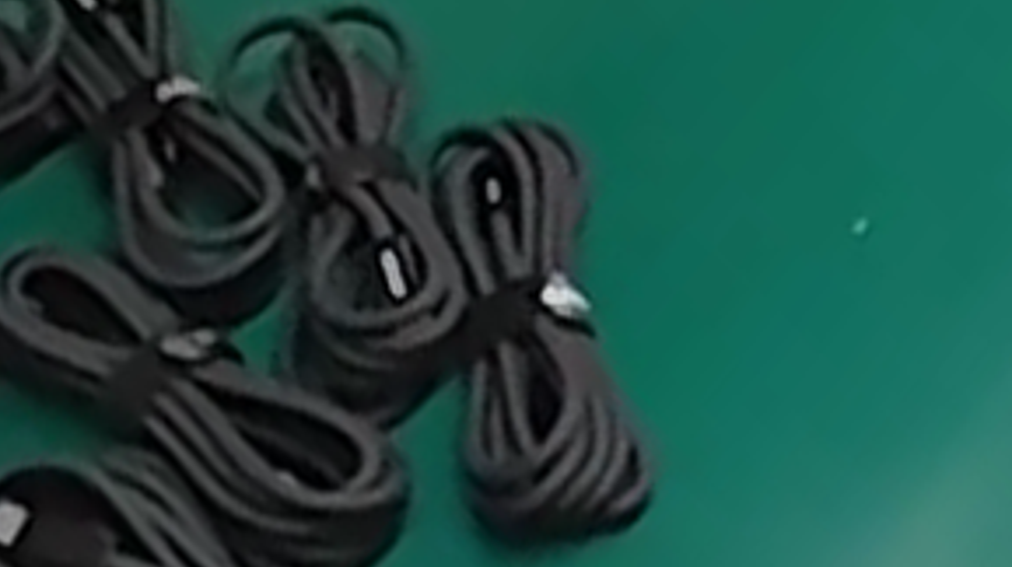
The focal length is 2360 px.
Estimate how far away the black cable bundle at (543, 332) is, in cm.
49.6
